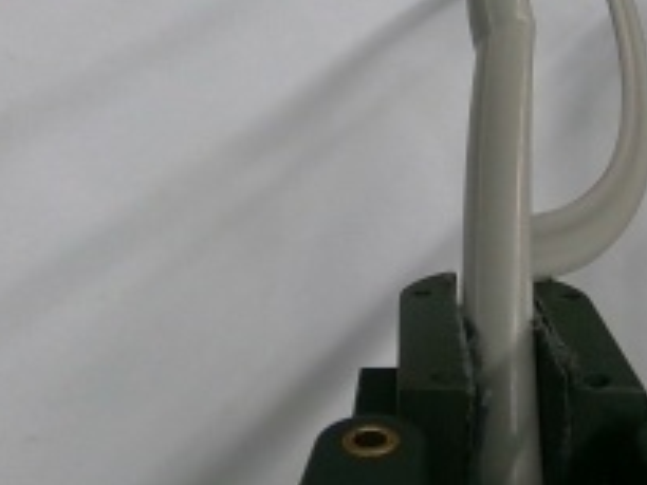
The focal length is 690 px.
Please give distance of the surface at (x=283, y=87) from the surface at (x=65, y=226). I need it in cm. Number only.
9.6
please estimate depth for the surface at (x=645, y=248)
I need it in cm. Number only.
23.1
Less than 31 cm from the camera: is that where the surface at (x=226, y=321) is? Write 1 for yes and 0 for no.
1
